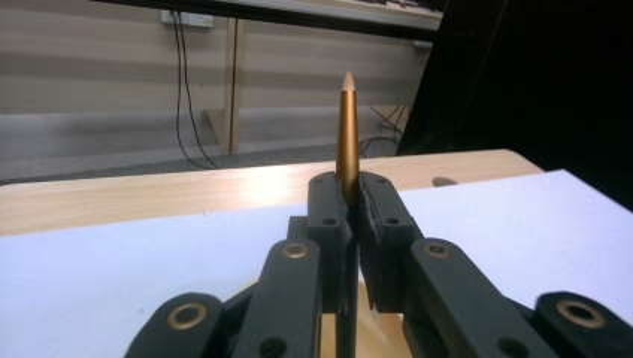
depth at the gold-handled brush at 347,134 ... 12.2 centimetres
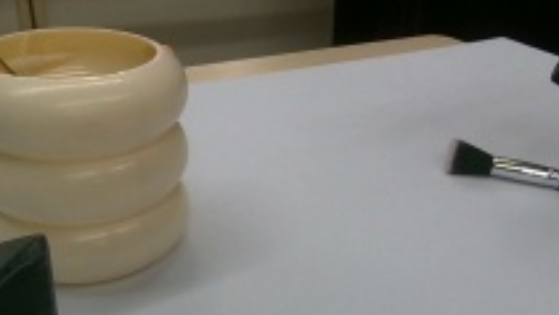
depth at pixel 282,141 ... 42.7 centimetres
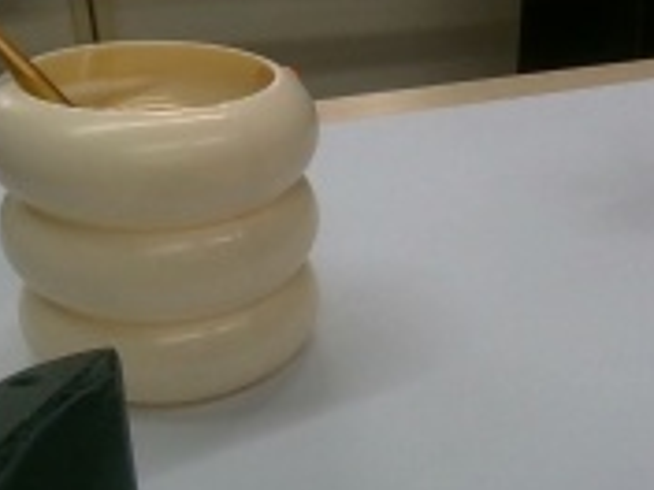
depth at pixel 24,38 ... 147.1 centimetres
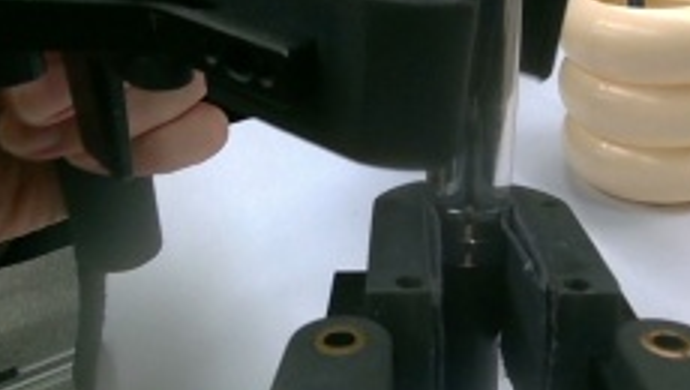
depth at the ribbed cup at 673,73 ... 26.2 centimetres
